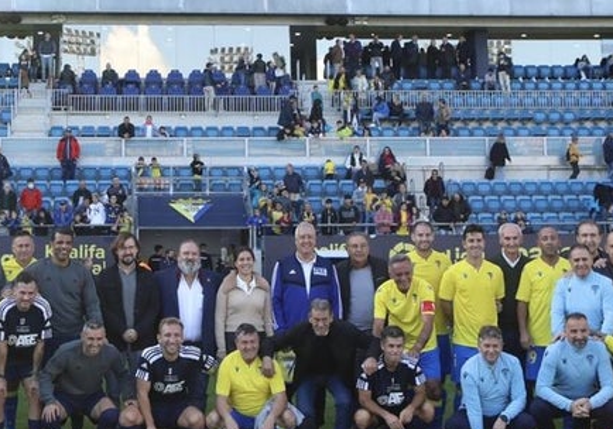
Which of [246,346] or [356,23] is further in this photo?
[356,23]

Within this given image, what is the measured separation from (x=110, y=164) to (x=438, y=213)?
8.02 metres

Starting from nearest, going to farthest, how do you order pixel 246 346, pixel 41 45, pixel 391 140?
pixel 246 346 → pixel 391 140 → pixel 41 45

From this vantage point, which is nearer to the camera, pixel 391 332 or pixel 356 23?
pixel 391 332

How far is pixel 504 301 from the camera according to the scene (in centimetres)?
961

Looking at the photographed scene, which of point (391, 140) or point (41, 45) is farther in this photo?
point (41, 45)

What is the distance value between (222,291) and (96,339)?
4.15 feet

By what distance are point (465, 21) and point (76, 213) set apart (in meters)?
16.7

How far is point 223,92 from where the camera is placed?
90.5 feet

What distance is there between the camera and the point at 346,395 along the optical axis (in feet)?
29.2

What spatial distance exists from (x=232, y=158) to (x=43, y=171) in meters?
4.58

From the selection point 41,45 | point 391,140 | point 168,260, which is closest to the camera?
point 168,260

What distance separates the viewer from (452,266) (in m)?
9.84

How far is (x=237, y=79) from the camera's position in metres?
28.0

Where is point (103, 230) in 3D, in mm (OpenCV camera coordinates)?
(-3930, 320, 19579)

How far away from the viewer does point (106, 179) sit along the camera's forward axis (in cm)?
2329

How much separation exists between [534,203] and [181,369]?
1606 cm

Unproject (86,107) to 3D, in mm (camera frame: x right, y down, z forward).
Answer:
(-5849, -2838, 26735)

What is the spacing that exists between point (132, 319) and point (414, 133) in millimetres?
17782

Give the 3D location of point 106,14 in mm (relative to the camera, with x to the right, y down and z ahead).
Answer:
(-5975, -5983, 29956)

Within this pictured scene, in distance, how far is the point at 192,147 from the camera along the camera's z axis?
24.8 metres

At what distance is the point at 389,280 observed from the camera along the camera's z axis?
9455 millimetres

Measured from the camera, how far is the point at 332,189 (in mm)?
23041
